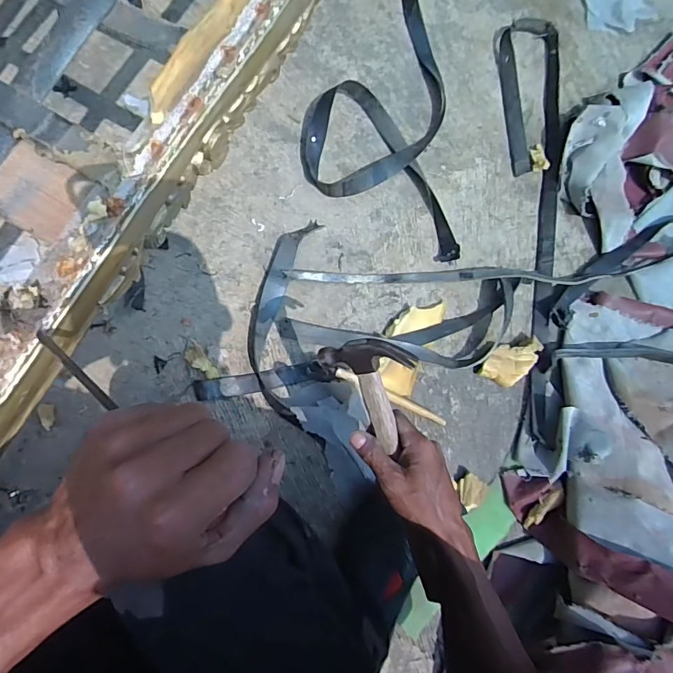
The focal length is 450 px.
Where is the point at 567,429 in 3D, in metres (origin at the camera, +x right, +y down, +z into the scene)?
(0.346, 0.140, 0.671)

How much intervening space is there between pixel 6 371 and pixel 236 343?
1.225 ft

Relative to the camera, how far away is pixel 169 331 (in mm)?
673

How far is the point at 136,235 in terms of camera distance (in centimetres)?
38.4

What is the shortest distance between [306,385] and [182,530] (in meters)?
0.479

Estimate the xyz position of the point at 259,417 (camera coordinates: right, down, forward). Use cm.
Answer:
(-11.6, 12.2, 67.0)

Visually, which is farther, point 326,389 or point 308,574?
point 326,389

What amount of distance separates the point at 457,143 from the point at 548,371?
1.358ft

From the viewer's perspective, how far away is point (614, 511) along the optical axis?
620mm

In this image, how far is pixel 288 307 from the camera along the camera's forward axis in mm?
702

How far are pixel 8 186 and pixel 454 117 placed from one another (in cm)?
67.5

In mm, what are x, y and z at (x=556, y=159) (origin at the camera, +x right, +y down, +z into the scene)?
(366, -295, 746)

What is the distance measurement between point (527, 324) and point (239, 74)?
57.6 centimetres

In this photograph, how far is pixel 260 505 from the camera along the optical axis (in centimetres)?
24.0

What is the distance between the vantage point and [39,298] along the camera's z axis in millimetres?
325

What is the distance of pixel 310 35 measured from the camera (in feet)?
2.481

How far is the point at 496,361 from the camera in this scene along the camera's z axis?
713mm

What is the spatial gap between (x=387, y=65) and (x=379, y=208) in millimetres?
256

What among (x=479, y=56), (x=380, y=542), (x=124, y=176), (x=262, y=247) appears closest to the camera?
(x=124, y=176)

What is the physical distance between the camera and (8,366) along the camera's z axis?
320 millimetres

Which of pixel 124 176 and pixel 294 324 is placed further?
pixel 294 324

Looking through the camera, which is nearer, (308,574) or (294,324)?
(308,574)

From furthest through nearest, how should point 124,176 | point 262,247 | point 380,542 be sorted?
1. point 262,247
2. point 380,542
3. point 124,176
